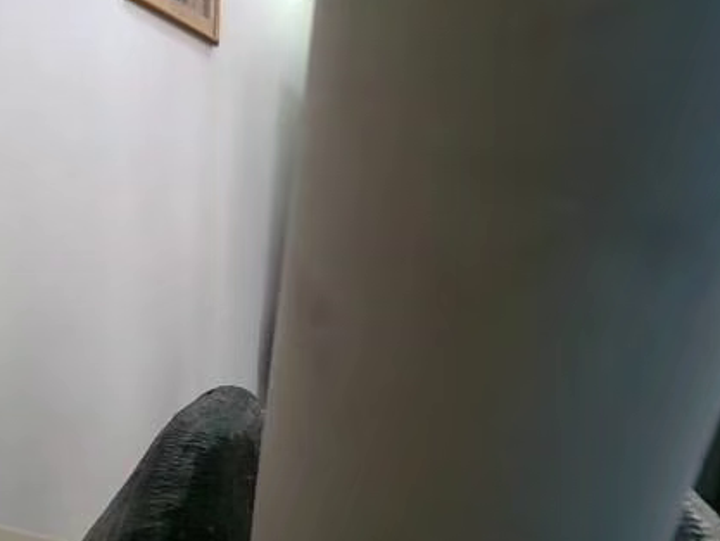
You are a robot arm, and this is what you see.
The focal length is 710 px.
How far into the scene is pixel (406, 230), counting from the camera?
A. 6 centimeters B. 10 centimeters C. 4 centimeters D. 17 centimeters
A
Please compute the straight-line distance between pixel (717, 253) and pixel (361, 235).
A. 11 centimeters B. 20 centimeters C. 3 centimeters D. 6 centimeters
C
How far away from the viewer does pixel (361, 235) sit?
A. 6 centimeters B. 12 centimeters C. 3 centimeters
A
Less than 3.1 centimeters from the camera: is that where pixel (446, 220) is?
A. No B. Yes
A
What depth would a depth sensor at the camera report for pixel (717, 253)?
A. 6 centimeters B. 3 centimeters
A
